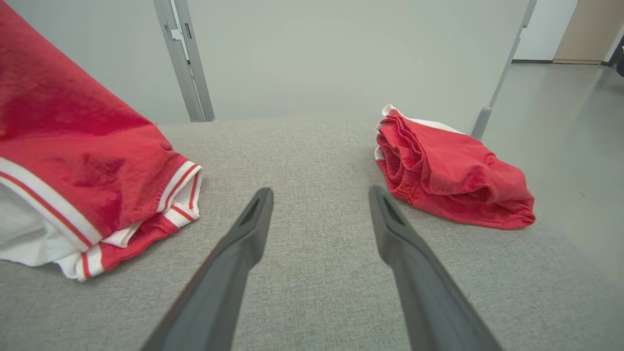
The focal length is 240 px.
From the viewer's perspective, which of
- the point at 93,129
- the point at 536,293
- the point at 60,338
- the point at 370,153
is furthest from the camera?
the point at 370,153

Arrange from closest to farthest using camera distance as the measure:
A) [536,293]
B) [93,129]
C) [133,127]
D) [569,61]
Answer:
[536,293], [93,129], [133,127], [569,61]

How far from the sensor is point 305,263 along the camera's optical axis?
19.8 cm

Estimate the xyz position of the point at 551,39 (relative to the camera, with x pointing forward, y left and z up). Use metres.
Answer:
(2.877, -3.098, 1.735)

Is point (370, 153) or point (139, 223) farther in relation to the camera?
point (370, 153)

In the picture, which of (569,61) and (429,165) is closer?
(429,165)

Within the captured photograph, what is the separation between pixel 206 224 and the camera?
8.90 inches

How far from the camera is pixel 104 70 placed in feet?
2.072

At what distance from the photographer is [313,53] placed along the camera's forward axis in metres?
0.691

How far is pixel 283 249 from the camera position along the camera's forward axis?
8.20 inches

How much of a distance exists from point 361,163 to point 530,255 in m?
0.191

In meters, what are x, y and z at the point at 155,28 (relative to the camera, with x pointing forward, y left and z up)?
(0.598, 0.396, 0.375)

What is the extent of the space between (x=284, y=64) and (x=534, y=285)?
2.320 ft

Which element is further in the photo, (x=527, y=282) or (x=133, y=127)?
(x=133, y=127)

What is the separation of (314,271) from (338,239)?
0.038 meters

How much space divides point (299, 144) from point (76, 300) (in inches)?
11.01

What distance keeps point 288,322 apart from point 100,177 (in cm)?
19.2

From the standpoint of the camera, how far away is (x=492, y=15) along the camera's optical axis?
68.4cm

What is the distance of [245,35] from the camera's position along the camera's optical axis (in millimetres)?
643

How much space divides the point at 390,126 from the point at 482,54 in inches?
29.13

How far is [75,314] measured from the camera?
16.2 cm

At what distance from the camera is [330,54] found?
2.290ft

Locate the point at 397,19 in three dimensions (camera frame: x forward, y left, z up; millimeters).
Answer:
(664, -246, 438)
